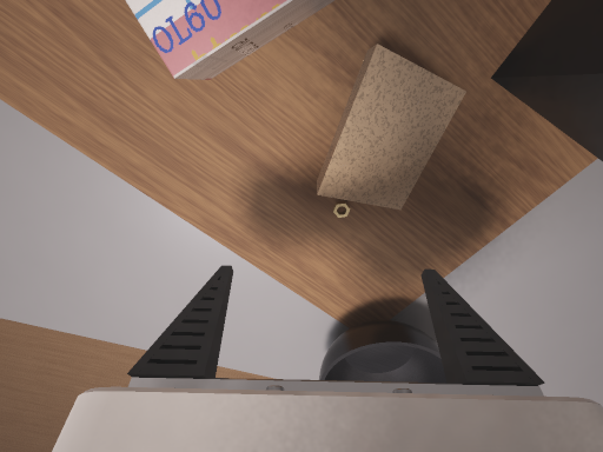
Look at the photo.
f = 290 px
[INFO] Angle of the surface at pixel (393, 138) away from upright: 65 deg
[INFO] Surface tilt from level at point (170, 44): 0 deg
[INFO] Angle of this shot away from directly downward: 26 deg
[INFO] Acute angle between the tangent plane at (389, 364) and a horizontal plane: 1 deg
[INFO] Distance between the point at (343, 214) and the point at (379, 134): 6 cm
